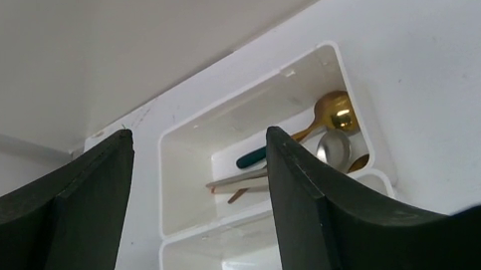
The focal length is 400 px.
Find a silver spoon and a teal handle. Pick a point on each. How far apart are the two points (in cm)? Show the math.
Silver spoon: at (334, 147), depth ≈ 42.1 cm
Teal handle: at (258, 154), depth ≈ 50.0 cm
Offset across the image ≈ 7.5 cm
Depth offset = 50.0 − 42.1 = 7.9 cm
Distance = √(offset across the image² + depth offset²) = √(7.5² + 7.9²) = 10.9 cm
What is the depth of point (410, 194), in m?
0.374
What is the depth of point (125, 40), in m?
0.598
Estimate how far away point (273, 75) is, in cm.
43.0
